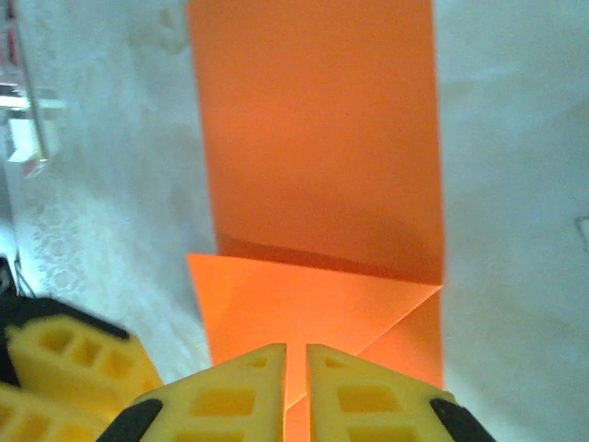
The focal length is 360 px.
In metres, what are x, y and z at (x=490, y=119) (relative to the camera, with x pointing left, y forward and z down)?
(-0.043, 0.078, -0.023)

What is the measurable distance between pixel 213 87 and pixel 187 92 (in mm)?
20

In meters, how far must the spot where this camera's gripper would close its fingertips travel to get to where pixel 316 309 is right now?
0.030

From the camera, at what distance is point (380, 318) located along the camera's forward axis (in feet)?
0.348

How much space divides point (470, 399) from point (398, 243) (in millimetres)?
44

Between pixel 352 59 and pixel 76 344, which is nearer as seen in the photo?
pixel 352 59

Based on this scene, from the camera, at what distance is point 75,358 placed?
12.9cm

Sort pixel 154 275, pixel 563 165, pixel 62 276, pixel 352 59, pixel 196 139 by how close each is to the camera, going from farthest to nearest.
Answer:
pixel 62 276 > pixel 154 275 > pixel 196 139 > pixel 352 59 > pixel 563 165

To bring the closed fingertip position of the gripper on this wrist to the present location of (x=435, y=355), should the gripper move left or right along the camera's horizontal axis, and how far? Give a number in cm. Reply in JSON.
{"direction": "right", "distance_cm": 3.7}

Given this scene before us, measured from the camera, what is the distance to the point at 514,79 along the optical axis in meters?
0.074

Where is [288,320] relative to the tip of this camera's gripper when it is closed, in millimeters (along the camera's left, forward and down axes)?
(3, 39, 0)

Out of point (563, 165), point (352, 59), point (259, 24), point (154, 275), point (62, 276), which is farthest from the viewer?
point (62, 276)

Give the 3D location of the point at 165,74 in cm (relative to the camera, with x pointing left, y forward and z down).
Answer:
(6.0, 16.8, -7.0)

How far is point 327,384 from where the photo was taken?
69 mm

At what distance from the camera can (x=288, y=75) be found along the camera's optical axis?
0.116m

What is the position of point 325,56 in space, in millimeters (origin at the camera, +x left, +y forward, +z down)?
(-9, 105, -49)

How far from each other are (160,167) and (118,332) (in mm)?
84

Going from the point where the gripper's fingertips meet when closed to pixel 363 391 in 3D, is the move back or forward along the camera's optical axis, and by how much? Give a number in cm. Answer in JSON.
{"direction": "back", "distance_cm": 2.2}

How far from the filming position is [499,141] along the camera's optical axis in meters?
0.077

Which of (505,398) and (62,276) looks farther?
(62,276)

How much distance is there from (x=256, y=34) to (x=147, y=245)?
141 mm

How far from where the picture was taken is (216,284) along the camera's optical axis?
6.30 inches

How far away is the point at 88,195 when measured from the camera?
276 millimetres

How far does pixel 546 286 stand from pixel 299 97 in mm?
84

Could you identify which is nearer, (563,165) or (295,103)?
(563,165)

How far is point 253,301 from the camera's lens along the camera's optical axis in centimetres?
14.5

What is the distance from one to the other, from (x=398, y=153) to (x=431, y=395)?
5.8cm
